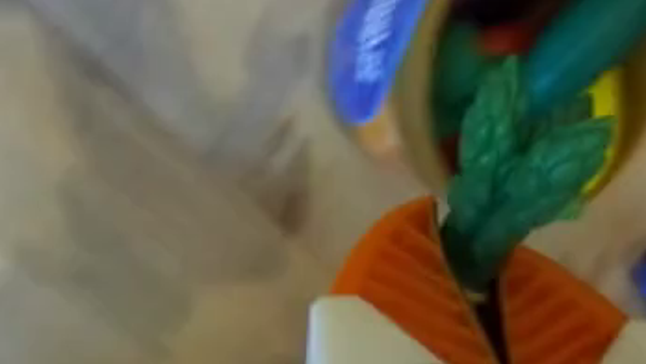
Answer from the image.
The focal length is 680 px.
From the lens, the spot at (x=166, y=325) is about 338 millimeters away.
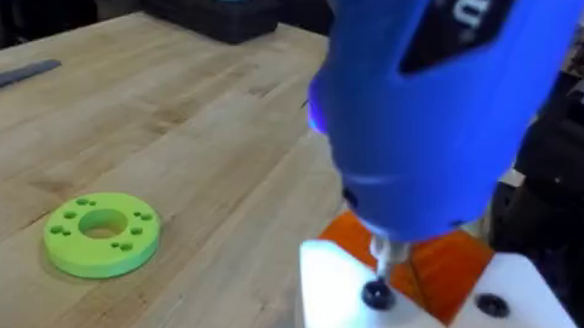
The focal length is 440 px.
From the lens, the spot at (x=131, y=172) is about 453 millimeters away.
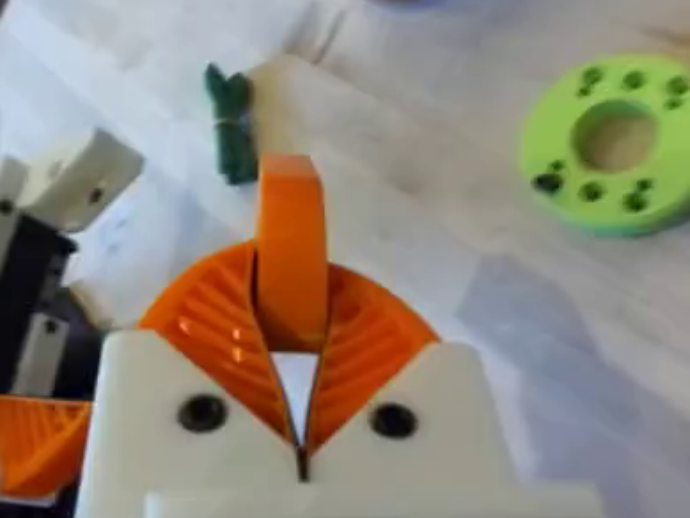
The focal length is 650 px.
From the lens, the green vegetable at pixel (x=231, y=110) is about 476 millimeters away.
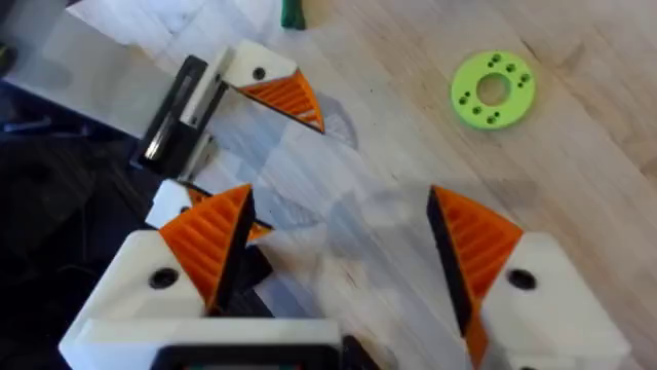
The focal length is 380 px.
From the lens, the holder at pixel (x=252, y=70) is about 305 millimeters away.
